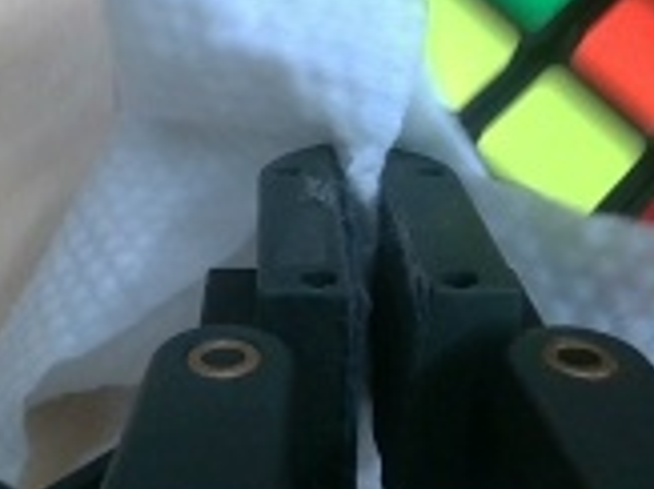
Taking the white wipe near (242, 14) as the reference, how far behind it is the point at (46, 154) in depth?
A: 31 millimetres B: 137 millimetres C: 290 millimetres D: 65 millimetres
D: 65 millimetres
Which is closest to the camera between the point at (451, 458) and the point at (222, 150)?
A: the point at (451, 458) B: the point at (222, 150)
A: the point at (451, 458)
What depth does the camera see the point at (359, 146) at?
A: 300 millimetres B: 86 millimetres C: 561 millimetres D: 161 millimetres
B: 86 millimetres
